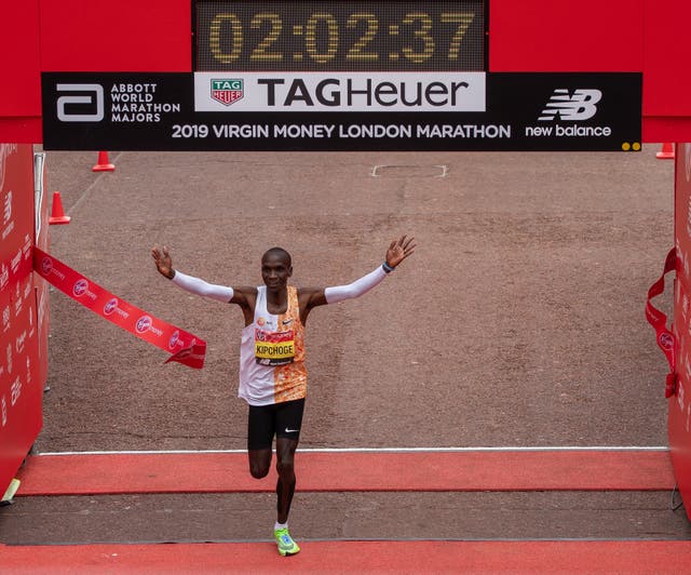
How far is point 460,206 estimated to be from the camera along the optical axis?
122 feet

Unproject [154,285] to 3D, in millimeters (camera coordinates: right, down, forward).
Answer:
(-2117, -18, 31344)

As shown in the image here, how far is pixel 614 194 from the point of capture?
38375mm

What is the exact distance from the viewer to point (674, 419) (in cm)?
2081

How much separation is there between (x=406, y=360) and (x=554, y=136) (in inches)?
438

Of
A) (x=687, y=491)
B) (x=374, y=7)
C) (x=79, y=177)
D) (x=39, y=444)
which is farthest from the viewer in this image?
(x=79, y=177)

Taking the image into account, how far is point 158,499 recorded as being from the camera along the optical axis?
67.5 ft

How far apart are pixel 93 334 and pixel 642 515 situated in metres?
9.91

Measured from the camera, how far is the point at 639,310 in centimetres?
2902

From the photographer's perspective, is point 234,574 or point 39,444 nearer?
point 234,574

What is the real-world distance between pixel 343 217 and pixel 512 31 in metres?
20.8

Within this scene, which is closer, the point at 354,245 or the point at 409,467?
the point at 409,467

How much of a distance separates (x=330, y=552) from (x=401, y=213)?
1856 centimetres

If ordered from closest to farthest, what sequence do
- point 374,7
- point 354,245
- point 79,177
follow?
1. point 374,7
2. point 354,245
3. point 79,177

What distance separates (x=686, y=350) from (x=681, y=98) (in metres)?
4.02

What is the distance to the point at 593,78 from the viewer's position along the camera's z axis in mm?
15797

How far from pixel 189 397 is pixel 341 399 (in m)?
1.37

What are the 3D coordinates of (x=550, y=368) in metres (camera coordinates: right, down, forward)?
(1.90, 0.75, 26.20)

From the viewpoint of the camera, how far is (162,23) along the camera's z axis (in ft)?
51.9

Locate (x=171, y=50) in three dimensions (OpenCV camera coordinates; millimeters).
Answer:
(-978, -1329, 15828)

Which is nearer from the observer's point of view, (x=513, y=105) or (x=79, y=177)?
(x=513, y=105)

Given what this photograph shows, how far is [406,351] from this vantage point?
89.5 feet

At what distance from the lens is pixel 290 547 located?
59.6 ft
